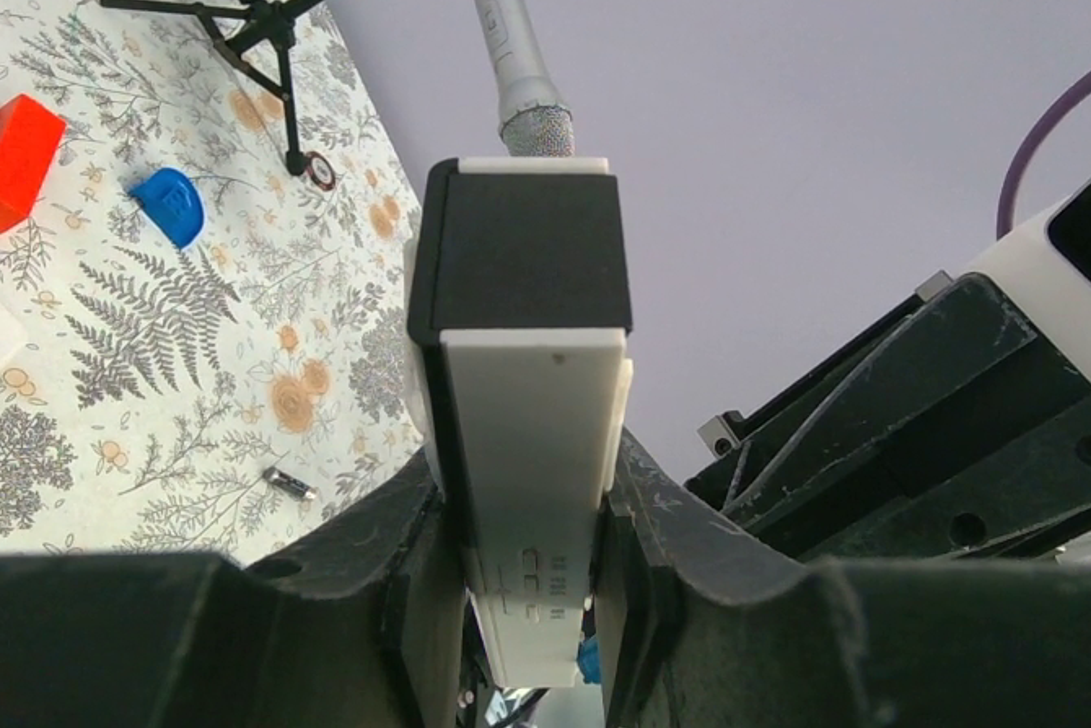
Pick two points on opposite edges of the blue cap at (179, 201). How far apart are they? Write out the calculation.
Physical size ≈ 3.7 cm
Opposite edges: (153, 221), (196, 189)
Apparent size = √((196 − 153)² + (221 − 189)²) = 54 px
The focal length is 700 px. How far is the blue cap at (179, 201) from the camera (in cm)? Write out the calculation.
Depth = focal length × physical size / apparent size = 700 × 3.7 / 54 = 48.0 cm
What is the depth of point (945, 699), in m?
0.030
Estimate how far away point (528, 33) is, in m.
0.472
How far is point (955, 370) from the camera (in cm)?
16.8
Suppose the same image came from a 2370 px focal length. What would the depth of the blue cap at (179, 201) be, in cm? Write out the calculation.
Depth = focal length × physical size / apparent size = 2370 × 3.7 / 54 = 162.4 cm
